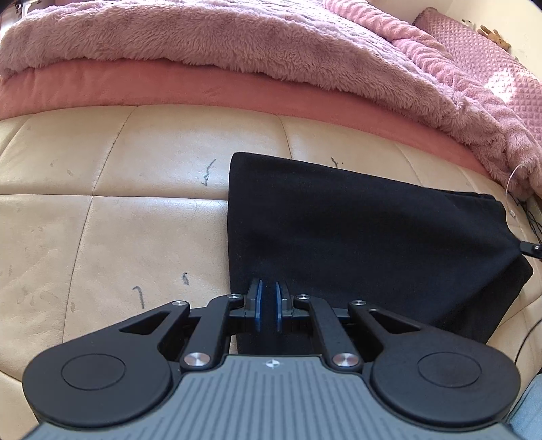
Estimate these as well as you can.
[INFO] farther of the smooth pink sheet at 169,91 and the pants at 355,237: the smooth pink sheet
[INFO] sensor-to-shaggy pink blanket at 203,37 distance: 27 cm
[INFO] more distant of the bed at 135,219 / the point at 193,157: the point at 193,157
